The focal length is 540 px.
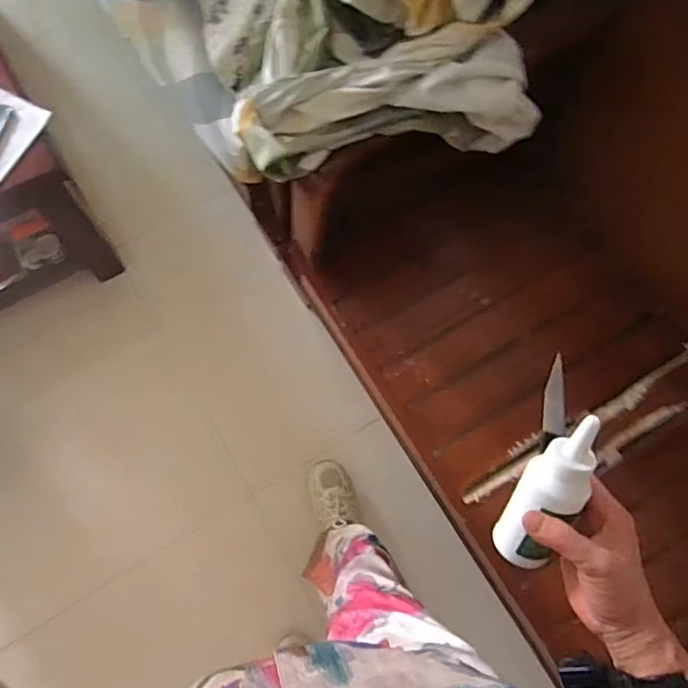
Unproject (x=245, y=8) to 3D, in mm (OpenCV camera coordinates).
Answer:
(-202, -669, 1080)

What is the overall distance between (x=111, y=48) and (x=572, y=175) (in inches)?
63.45

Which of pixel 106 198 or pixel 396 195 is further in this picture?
pixel 106 198

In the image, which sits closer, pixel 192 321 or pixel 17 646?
pixel 17 646

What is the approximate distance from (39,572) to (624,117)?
1.78 metres

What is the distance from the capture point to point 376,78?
94.4cm

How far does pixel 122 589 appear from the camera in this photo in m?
1.30

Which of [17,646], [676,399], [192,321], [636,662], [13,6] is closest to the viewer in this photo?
[636,662]

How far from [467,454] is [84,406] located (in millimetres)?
988

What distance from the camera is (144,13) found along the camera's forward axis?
4.354 feet

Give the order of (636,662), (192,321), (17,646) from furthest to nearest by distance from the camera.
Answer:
(192,321), (17,646), (636,662)

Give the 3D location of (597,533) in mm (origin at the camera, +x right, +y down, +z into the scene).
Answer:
(194, 147, 429)

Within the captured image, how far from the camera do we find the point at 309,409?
156.8cm

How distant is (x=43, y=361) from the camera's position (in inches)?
53.31

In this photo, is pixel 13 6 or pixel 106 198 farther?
pixel 13 6

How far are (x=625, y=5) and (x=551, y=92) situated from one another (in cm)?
25.3

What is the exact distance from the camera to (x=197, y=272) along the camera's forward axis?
1557 millimetres

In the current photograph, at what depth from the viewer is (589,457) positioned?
40.8 centimetres

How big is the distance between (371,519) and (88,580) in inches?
29.30

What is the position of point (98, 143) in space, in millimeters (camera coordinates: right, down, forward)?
(-761, -616, 1618)

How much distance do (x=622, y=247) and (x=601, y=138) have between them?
29.4 centimetres

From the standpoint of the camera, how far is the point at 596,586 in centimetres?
39.8

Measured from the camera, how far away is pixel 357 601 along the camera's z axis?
29.56 inches
